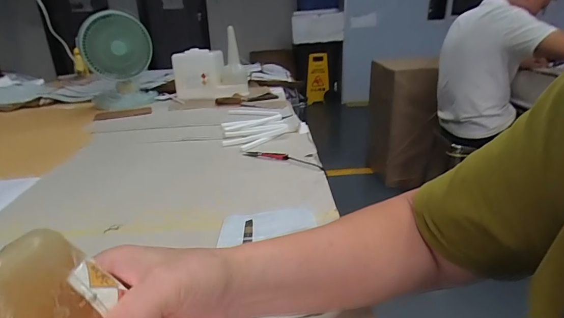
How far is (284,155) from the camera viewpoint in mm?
702

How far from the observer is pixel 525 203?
225mm

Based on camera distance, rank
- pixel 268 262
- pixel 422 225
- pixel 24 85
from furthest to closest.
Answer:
1. pixel 24 85
2. pixel 422 225
3. pixel 268 262

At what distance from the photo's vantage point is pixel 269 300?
0.254m

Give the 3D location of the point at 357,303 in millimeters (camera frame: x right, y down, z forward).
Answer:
(64, 123, 295)

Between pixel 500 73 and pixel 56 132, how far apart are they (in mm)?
1598

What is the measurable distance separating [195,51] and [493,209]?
128.3cm

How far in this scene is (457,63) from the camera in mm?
1394

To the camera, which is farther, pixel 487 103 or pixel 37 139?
pixel 487 103

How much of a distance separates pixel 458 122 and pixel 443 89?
0.154 metres

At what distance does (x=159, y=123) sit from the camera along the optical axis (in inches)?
46.71

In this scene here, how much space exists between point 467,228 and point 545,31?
1.274 meters

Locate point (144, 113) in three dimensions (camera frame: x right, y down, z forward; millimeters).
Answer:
(-472, -156, 1192)

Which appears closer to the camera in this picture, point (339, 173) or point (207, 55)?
point (207, 55)

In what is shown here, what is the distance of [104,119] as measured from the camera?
45.63 inches

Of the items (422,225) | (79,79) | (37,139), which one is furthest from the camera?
(79,79)

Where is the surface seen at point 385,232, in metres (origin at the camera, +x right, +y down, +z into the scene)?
(0.090, 0.064, 0.304)

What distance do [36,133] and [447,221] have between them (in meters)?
1.323

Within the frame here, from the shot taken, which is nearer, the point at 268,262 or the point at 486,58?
the point at 268,262

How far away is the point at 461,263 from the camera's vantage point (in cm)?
29.1

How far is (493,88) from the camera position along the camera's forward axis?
1.372 meters

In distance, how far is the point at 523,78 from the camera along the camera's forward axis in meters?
1.409

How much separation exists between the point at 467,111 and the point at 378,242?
1.325 m
